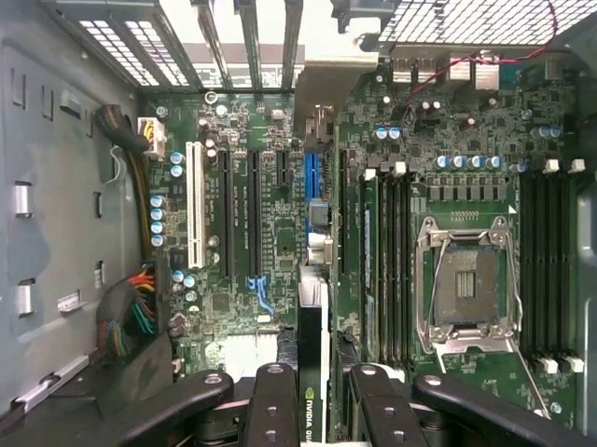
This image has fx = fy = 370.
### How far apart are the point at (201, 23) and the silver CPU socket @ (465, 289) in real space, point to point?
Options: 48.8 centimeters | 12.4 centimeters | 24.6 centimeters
24.6 centimeters

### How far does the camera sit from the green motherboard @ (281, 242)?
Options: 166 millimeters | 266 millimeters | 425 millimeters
266 millimeters

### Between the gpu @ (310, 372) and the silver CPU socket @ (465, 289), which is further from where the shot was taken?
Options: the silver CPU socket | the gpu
the silver CPU socket

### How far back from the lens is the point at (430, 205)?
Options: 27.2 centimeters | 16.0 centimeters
27.2 centimeters

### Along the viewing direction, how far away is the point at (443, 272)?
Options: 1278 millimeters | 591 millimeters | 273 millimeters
273 millimeters

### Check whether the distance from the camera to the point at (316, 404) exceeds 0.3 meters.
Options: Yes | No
No

